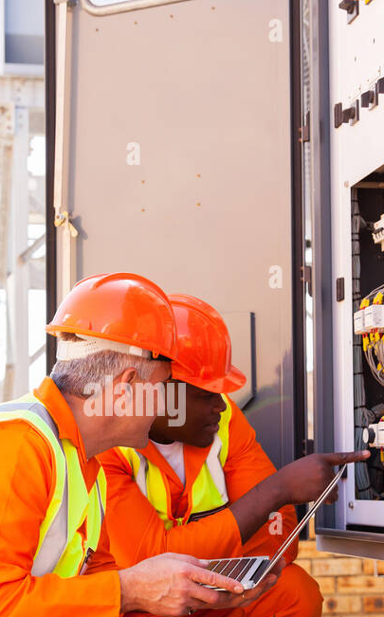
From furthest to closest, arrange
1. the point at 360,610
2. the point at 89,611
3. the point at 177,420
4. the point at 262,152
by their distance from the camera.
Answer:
1. the point at 360,610
2. the point at 262,152
3. the point at 177,420
4. the point at 89,611

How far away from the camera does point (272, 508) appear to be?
11.1 feet

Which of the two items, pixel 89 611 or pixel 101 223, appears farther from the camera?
pixel 101 223

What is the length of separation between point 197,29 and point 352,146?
0.90 metres

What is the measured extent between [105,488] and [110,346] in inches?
30.8

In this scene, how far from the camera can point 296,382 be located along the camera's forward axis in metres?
3.96

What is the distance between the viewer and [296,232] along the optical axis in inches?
156

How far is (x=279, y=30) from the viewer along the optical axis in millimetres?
4106

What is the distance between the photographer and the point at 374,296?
3443 mm

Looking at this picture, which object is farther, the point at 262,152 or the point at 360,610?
the point at 360,610

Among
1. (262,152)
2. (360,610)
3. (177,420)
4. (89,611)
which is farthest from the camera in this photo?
(360,610)

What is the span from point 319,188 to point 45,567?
1.74m

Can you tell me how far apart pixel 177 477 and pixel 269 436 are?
491 mm

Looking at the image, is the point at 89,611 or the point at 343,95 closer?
the point at 89,611

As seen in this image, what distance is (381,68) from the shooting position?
11.2ft

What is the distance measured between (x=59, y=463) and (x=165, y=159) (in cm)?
197

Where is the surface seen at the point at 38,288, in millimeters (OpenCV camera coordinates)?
(-1293, -167, 9646)

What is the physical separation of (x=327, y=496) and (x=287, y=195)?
42.7 inches

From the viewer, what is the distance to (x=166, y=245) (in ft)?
13.6

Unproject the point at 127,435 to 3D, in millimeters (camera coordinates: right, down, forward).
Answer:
(-150, 295, 2642)

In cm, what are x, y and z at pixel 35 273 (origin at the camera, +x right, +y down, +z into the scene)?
(-133, -30, 979)

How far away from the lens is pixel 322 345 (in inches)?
144

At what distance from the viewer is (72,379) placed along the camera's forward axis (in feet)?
8.65
